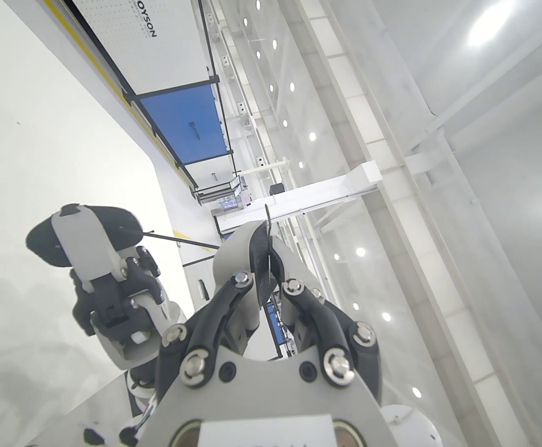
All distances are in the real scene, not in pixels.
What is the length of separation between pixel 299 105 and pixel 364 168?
2323 millimetres

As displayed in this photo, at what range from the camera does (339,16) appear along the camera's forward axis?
3.48m

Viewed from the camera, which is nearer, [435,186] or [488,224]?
[488,224]

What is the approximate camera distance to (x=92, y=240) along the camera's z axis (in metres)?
0.12

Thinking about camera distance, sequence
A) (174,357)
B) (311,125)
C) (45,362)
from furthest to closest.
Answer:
(311,125) > (45,362) > (174,357)

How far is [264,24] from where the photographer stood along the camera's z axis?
4485mm

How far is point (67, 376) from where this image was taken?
0.686 ft

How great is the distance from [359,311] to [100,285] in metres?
4.87

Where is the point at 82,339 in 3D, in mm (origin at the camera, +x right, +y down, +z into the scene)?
(-233, 138, 238)

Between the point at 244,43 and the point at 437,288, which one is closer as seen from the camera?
the point at 437,288

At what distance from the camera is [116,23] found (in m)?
1.28

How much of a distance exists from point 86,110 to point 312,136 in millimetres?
4416

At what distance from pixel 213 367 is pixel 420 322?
13.497 ft

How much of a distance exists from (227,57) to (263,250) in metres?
6.46

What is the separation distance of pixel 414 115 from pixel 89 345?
4.01 m

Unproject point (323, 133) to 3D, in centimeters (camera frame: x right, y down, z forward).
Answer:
(120.3, -202.9, 395.2)

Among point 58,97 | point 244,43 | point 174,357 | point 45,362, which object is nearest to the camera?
point 174,357

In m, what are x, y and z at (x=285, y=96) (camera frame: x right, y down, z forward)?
(0.441, -3.150, 4.454)

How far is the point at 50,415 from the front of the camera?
0.602 ft

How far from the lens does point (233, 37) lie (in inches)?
197.71

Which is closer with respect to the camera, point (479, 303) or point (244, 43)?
point (479, 303)

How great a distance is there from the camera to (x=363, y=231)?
11.972ft

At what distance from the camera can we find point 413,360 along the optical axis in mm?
3202
